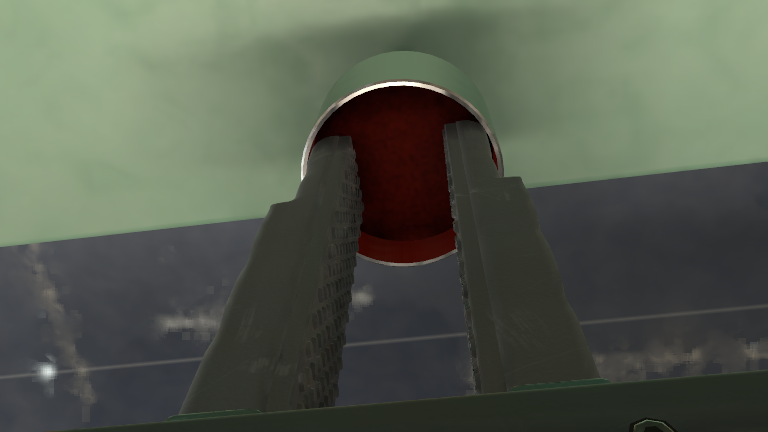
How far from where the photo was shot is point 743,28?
0.278 m

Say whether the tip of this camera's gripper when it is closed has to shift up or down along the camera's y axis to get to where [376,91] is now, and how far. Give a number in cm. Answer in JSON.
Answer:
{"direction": "up", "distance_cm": 2.2}

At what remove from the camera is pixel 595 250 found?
1.151 meters

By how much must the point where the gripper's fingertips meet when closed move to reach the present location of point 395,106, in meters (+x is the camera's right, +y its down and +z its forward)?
(-0.002, -0.017, -0.004)

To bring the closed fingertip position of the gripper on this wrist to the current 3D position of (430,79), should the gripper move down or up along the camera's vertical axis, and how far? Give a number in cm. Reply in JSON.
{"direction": "up", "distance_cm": 2.3}

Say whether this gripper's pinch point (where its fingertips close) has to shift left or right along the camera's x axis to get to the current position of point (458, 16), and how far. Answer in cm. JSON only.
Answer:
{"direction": "right", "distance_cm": 2.4}

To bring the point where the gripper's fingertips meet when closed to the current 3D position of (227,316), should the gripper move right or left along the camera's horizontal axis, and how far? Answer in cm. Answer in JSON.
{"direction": "left", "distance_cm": 3.3}

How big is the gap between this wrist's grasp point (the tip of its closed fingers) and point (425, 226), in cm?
2.4

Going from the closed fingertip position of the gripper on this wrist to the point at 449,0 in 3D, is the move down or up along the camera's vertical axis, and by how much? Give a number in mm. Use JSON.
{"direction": "up", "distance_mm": 71}

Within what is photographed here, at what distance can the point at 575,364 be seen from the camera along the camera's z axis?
9.7cm

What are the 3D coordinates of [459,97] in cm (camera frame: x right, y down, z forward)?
(2.0, -3.2, 18.9)

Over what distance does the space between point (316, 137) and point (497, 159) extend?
0.179ft

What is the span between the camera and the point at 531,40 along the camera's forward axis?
283 mm

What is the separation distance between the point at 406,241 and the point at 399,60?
57 millimetres

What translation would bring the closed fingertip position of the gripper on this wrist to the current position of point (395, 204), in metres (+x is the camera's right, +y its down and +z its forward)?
(-0.002, 0.011, 0.010)

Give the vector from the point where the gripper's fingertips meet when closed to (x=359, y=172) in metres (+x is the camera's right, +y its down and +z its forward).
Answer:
(-0.013, 0.001, 0.005)

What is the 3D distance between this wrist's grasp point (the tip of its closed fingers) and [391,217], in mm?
19

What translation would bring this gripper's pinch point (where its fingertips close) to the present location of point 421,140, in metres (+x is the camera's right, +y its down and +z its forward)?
(0.006, -0.008, 0.000)

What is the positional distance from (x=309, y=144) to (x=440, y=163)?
41 millimetres

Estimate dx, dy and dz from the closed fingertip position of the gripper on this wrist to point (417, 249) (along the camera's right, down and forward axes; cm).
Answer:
(0.5, 2.5, 1.1)
